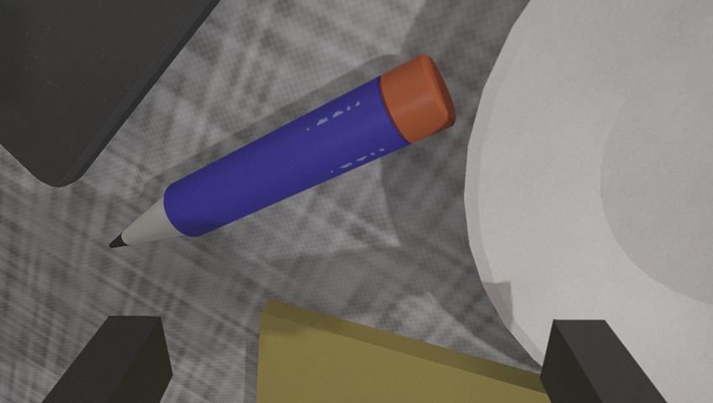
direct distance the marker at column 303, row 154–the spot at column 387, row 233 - 40 mm
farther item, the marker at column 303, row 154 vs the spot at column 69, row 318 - The spot at column 69, row 318
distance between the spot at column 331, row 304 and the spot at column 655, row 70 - 113 mm
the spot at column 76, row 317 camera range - 194 mm
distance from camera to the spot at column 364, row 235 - 141 mm
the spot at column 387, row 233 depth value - 139 mm
